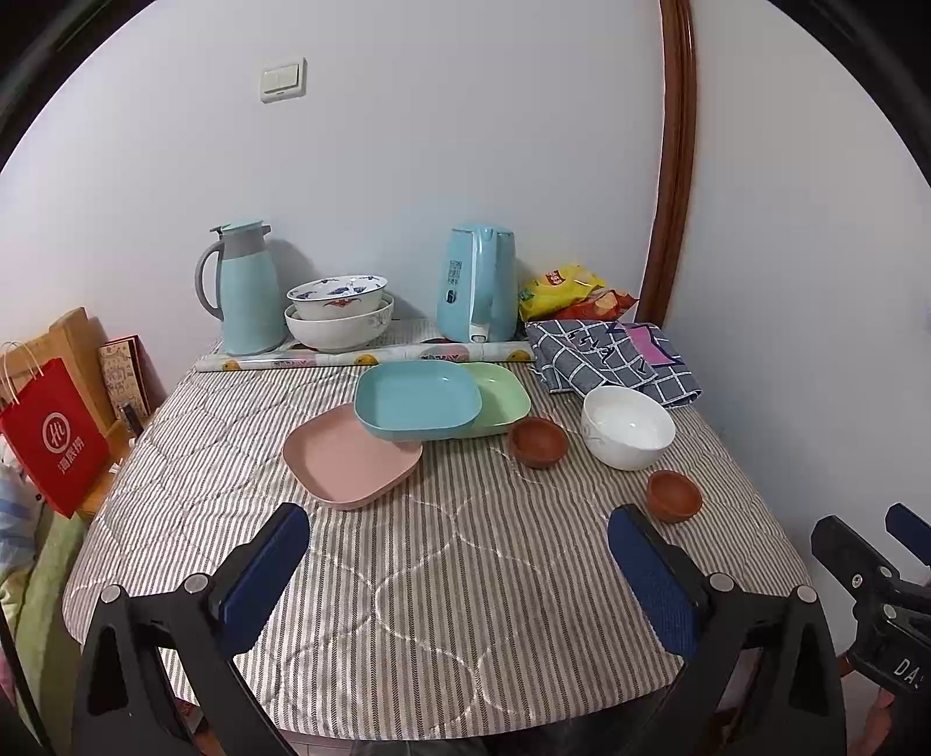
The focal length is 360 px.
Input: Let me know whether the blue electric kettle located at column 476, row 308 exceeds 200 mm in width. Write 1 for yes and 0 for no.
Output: 0
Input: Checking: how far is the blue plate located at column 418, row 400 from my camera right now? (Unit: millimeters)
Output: 435 mm
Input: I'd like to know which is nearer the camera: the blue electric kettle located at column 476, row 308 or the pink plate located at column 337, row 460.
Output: the pink plate
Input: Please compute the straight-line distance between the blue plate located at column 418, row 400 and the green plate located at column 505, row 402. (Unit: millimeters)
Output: 128 mm
